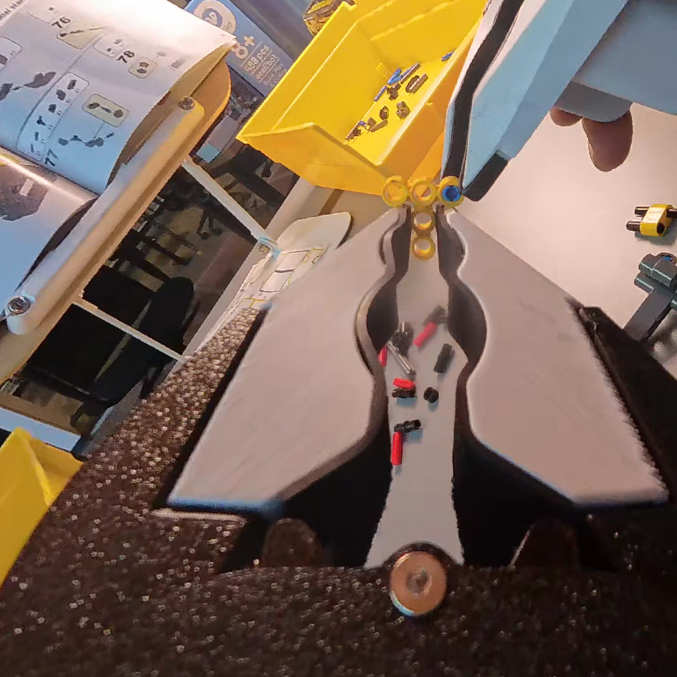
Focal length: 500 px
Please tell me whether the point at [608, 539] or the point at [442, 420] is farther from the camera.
The point at [442, 420].

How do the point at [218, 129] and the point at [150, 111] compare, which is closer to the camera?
The point at [150, 111].

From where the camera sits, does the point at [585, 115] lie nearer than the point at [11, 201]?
Yes.

